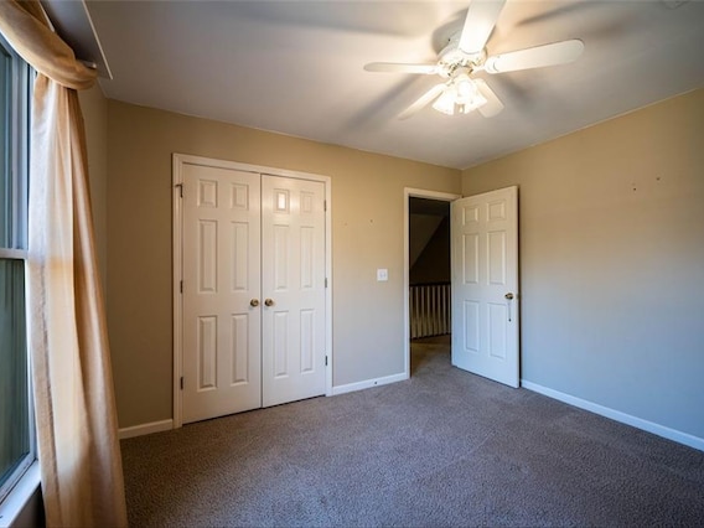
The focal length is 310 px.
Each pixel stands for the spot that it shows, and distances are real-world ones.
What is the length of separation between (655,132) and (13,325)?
377 centimetres

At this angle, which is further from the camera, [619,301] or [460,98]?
[619,301]

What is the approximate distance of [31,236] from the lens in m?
1.10

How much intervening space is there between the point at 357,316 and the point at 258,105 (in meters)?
2.00

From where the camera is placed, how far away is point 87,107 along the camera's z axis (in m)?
1.73

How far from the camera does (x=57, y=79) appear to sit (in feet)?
3.71

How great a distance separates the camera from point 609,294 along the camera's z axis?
251cm

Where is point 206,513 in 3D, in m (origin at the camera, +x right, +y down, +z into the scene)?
(-0.72, 1.23, 1.53)

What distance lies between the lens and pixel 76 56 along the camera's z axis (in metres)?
1.28

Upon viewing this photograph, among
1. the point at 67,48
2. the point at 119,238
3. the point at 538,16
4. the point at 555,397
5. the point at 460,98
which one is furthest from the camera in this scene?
the point at 555,397

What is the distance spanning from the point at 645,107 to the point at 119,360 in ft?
13.6

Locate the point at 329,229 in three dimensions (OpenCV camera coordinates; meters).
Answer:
(-0.22, -0.32, 2.93)

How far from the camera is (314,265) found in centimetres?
287

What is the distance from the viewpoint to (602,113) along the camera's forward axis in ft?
7.84

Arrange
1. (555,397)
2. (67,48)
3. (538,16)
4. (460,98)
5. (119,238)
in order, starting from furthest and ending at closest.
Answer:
(555,397), (119,238), (460,98), (538,16), (67,48)

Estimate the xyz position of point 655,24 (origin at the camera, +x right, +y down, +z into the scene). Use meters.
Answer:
(1.44, -1.14, 1.50)

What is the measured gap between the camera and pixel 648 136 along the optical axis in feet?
7.47

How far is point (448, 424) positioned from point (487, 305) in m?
1.42

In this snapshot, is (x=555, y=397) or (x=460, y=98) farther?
(x=555, y=397)

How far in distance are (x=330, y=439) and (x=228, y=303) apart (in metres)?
1.28

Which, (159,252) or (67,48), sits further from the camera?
(159,252)

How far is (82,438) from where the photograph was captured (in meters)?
1.18

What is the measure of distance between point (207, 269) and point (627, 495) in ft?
9.65
